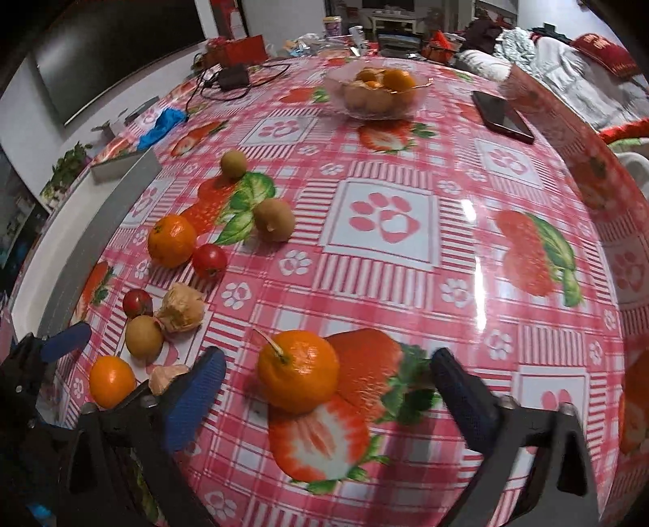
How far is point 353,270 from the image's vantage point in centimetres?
14.1

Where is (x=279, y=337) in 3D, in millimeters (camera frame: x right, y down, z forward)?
(-19, 25, 99)

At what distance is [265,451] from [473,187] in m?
0.23

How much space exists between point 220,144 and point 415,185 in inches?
8.58

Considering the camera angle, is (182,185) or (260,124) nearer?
(182,185)

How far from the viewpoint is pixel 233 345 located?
4.95 inches

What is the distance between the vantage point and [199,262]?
0.445ft

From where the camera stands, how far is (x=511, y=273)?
5.12 inches

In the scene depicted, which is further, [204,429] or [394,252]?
[394,252]

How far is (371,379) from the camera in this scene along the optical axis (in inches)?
4.37

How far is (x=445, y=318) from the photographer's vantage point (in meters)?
0.12

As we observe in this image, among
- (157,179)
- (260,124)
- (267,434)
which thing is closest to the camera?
(267,434)

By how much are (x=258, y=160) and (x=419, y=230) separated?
158 mm

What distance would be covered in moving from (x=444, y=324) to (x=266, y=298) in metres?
0.10

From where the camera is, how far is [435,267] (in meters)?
0.14

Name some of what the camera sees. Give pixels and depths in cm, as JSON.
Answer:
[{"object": "black phone", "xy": [503, 116], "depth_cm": 22.9}, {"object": "stemmed tangerine", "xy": [298, 374], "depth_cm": 8.8}]

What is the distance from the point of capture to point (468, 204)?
0.16 meters

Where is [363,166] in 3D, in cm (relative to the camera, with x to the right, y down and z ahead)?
(3.0, -9.0, 18.9)
